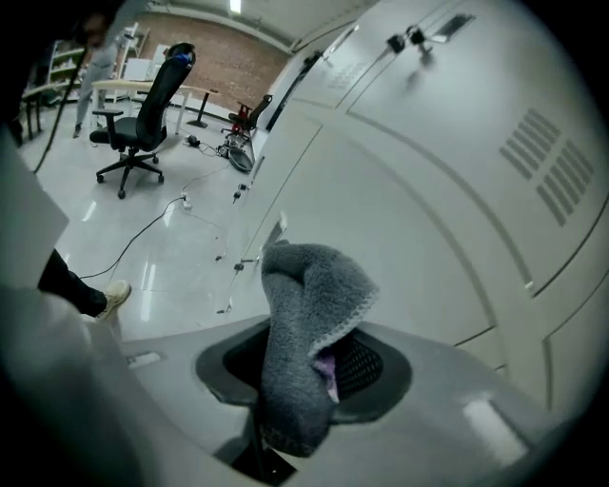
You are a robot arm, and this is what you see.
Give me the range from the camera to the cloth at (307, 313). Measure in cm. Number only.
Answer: 7.6
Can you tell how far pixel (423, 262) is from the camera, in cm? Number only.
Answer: 8.1
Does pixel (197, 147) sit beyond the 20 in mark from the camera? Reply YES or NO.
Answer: YES
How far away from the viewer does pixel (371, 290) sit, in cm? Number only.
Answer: 6.7
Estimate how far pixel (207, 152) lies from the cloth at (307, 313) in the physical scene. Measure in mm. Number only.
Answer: 2414
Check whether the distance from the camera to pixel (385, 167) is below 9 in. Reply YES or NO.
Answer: YES
